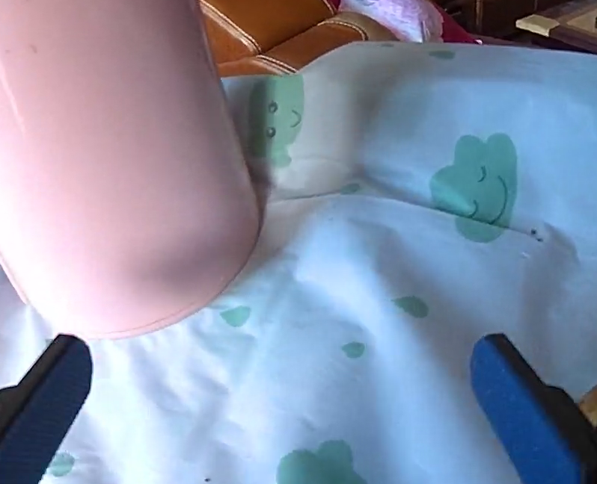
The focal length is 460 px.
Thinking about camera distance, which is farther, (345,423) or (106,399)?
(106,399)

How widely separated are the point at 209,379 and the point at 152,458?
0.040 meters

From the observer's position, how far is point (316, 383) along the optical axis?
6.42 inches

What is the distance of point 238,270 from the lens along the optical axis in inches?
8.52

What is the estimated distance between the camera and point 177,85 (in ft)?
0.539

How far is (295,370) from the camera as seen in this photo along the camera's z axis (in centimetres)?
16.8

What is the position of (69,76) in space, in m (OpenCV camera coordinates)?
(-0.076, -0.054, 0.131)

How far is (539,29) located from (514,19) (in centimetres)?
92.6

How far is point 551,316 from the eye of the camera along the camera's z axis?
169 millimetres

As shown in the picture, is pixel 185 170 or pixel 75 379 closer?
pixel 75 379

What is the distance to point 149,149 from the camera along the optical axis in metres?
0.165

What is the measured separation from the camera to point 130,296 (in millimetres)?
186

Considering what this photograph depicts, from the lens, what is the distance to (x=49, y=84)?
5.06 inches

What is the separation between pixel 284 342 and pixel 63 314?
103mm

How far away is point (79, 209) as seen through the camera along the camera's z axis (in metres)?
0.161

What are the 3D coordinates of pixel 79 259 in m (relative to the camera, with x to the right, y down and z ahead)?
(-0.089, 0.008, 0.173)

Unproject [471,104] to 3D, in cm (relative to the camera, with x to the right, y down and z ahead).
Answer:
(8.8, -6.8, 21.1)

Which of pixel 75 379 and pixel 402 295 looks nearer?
pixel 75 379

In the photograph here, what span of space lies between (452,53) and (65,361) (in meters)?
0.239

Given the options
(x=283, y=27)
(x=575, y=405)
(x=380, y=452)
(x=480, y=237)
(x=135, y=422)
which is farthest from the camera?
(x=283, y=27)

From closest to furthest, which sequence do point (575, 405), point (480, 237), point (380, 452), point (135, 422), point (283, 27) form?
point (575, 405), point (380, 452), point (135, 422), point (480, 237), point (283, 27)

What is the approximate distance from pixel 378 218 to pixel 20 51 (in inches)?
6.32

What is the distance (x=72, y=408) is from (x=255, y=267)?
13.3 centimetres
